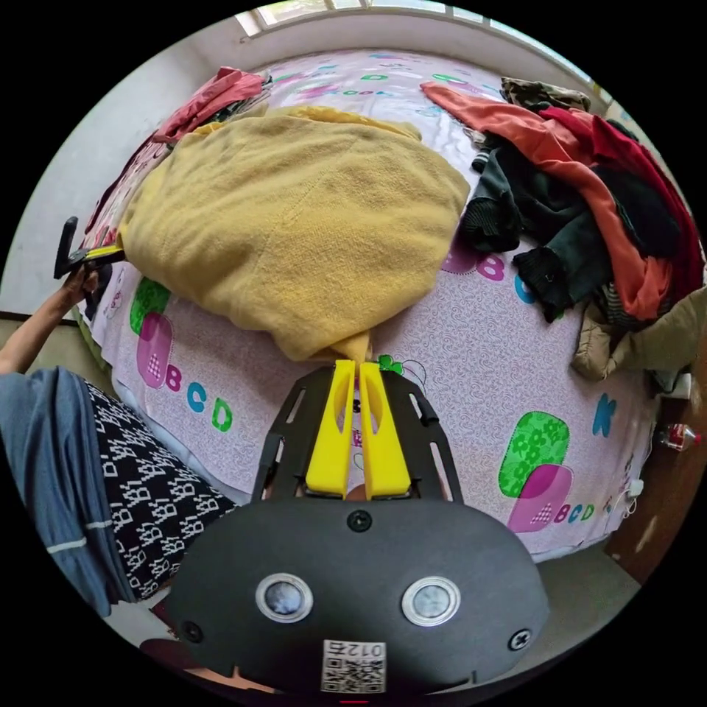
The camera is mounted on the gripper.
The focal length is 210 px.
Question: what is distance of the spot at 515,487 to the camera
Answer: I'd say 25.6cm.

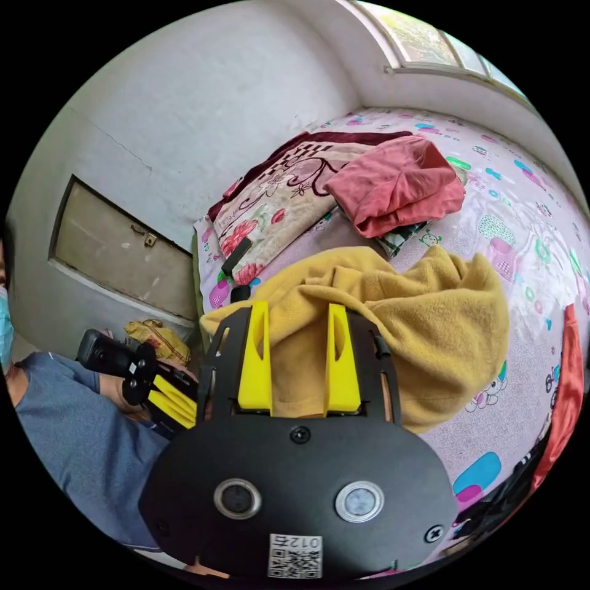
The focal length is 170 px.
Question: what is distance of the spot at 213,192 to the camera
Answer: I'd say 153.2cm.

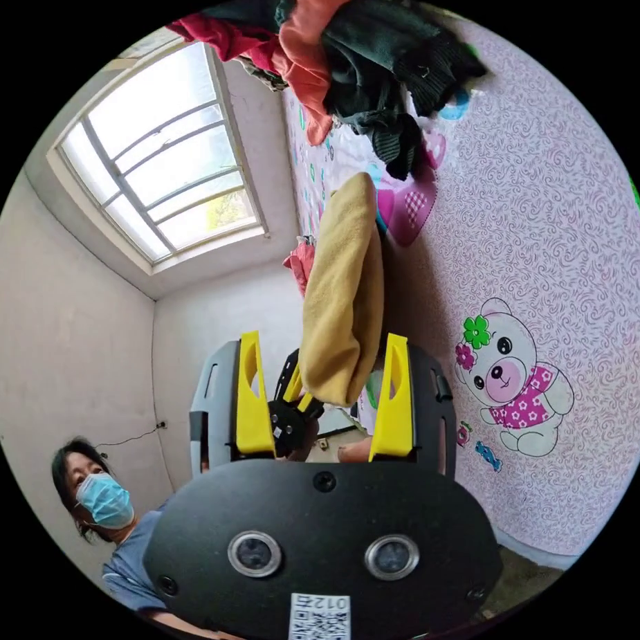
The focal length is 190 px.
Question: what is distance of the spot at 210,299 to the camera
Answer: I'd say 330.8cm.

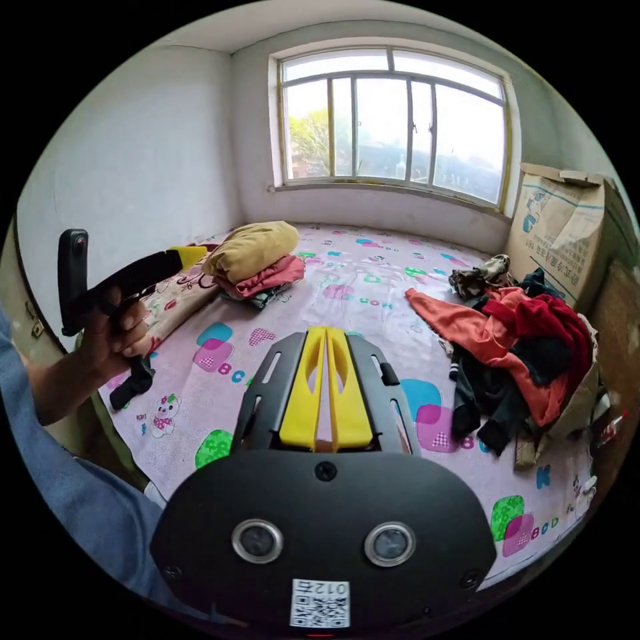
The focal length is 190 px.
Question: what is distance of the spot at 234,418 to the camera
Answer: I'd say 45.7cm.

